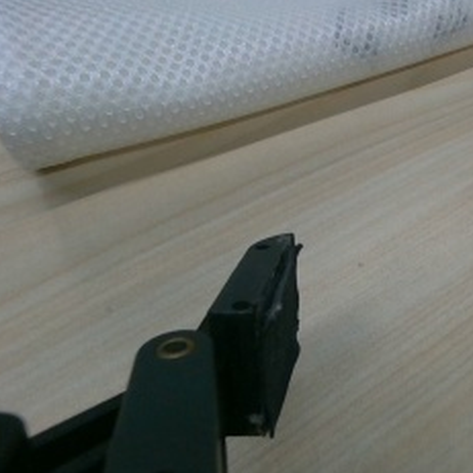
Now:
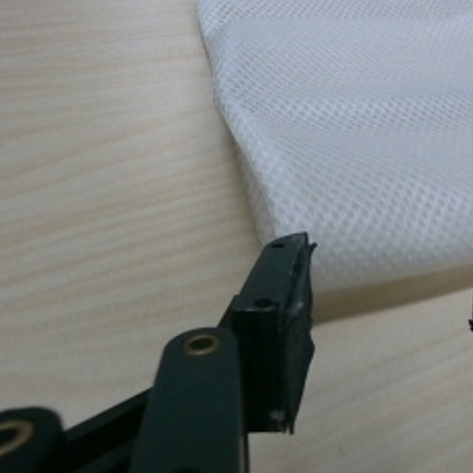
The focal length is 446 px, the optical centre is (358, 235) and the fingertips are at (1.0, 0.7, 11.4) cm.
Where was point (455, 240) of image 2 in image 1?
[228, 87]
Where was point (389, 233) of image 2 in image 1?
[144, 86]
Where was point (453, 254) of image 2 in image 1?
[229, 102]
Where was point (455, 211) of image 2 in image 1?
[226, 55]
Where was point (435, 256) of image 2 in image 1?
[206, 106]
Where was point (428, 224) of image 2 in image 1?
[195, 72]
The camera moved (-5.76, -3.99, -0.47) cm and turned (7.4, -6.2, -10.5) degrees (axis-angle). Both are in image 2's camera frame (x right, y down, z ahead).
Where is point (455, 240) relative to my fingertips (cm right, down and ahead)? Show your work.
Same point in image 1: (228, 87)
Lens distortion: small
With the camera's turn undone = (228, 87) rotated by (-7.4, 6.2, 10.5) degrees = (305, 135)
Shift in x = 305 - 455 = -150 px
Pixels from centre = 305 - 358 = -53 px
Depth = (focal length × move right - pixels from centre × move ahead) / shift = (446 × (-5.76) - (-53) × (-0.47)) / (-150) = (-2568.96 - 24.91) / (-150) = -2593.87 / (-150) = 17.3 cm
Right of the camera = (x - centre x) × depth / focal length = (455 - 358) × 17.3 / 446 = 3.8 cm
Down from the camera = (y - centre y) × depth / focal length = (240 - 235) × 17.3 / 446 = 0.2 cm
Offset = (right, down, depth) - fingertips = (3.8, 0.2, 17.3) - (1.0, 0.7, 11.4) = (2.8, -0.5, 5.9) cm
If I closed now, would that point be between the fingertips? no
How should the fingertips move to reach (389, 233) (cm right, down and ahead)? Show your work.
Same point in image 1: (144, 86)
Lens distortion: small
With the camera's turn undone = (144, 86) rotated by (-7.4, 6.2, 10.5) degrees = (230, 123)
Shift in x = 230 - 389 = -159 px
Pixels from centre = 230 - 358 = -128 px
Depth = (focal length × move right - pixels from centre × move ahead) / shift = (446 × (-5.76) - (-128) × (-0.47)) / (-159) = (-2568.96 - 60.16) / (-159) = -2629.12 / (-159) = 16.5 cm
Right of the camera = (x - centre x) × depth / focal length = (389 - 358) × 16.5 / 446 = 1.1 cm
Down from the camera = (y - centre y) × depth / focal length = (233 - 235) × 16.5 / 446 = -0.1 cm
Offset = (right, down, depth) - fingertips = (1.1, -0.1, 16.5) - (1.0, 0.7, 11.4) = (0.1, -0.8, 5.1) cm
If I closed now, would that point be between the fingertips? no
